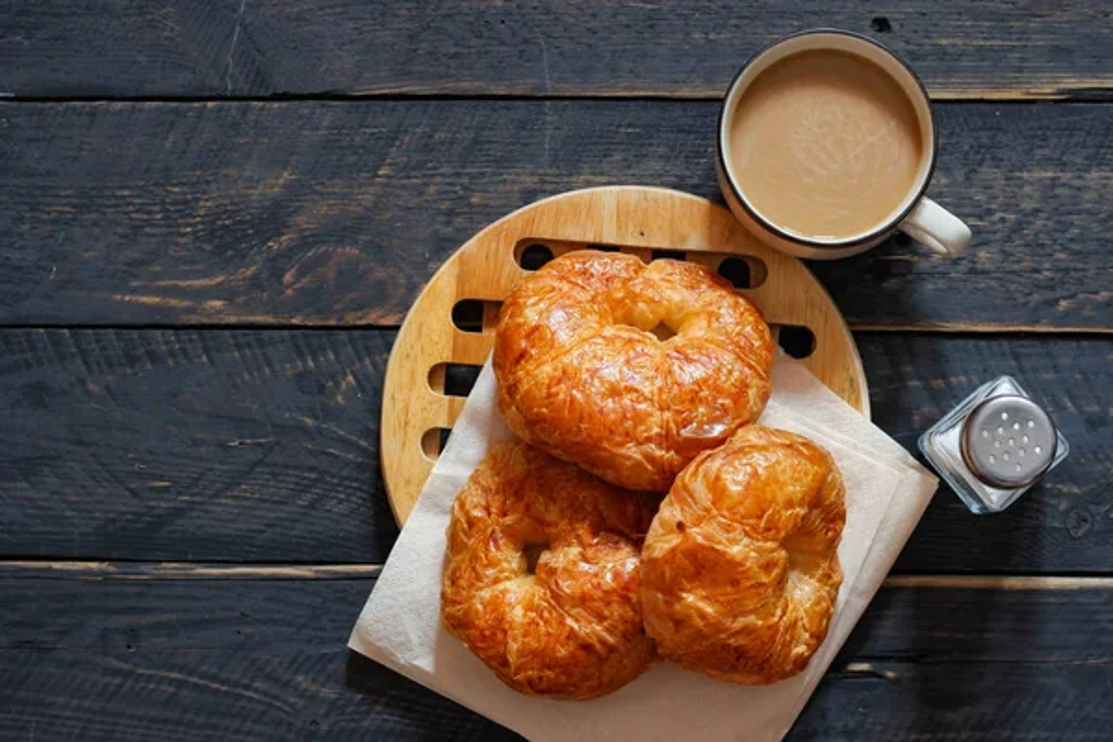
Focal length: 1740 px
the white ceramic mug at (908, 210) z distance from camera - 675 millimeters
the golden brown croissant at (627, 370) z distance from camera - 655 millimeters
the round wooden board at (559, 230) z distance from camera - 712 millimeters
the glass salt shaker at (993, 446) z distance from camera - 694 millimeters
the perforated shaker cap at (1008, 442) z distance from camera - 695 millimeters
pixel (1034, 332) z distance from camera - 732 millimeters
